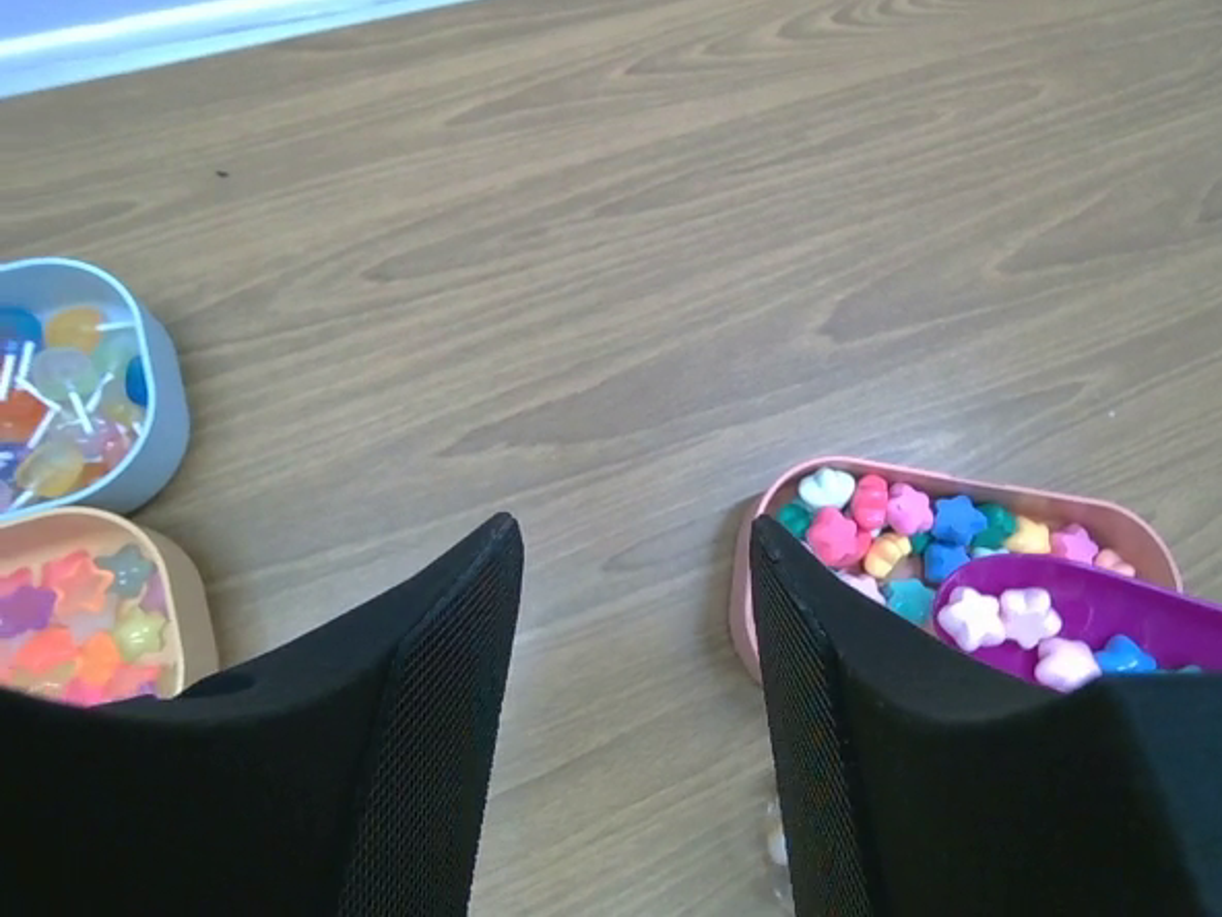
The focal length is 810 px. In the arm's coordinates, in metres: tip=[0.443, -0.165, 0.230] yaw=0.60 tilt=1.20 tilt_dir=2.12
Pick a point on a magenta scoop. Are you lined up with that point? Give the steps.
Magenta scoop: pixel (1181, 628)
Going straight down, the gripper lands at: (585, 630)
Offset right in the image: about 0.207 m
Offset up in the image: about -0.006 m
Image right, in the arm's axes = (cos(yaw), sin(yaw)) = (cos(0.60), sin(0.60)) = (0.825, 0.565)
Image up, in the arm's axes = (-sin(yaw), cos(yaw)) = (-0.565, 0.825)
Move = offset right * image right + offset up * image up = 0.207 * (0.825, 0.565) + (-0.006) * (-0.565, 0.825) = (0.174, 0.112) m
Target = tip + move = (0.443, -0.165) + (0.174, 0.112) = (0.617, -0.053) m
Distance to move = sqrt(0.174^2 + 0.112^2) = 0.207 m
Lined up (within 0.02 m)? 0.207 >= 0.02, so no
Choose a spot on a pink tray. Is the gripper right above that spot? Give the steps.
Pink tray: pixel (1111, 523)
Going straight down, the gripper lands at: (585, 630)
Offset right in the image: about 0.230 m
Offset up in the image: about 0.046 m
Image right, in the arm's axes = (cos(yaw), sin(yaw)) = (cos(0.60), sin(0.60)) = (0.825, 0.565)
Image up, in the arm's axes = (-sin(yaw), cos(yaw)) = (-0.565, 0.825)
Move = offset right * image right + offset up * image up = 0.230 * (0.825, 0.565) + 0.046 * (-0.565, 0.825) = (0.164, 0.168) m
Target = tip + move = (0.443, -0.165) + (0.164, 0.168) = (0.607, 0.003) m
Distance to move = sqrt(0.164^2 + 0.168^2) = 0.235 m
Lined up (within 0.02 m)? 0.235 >= 0.02, so no
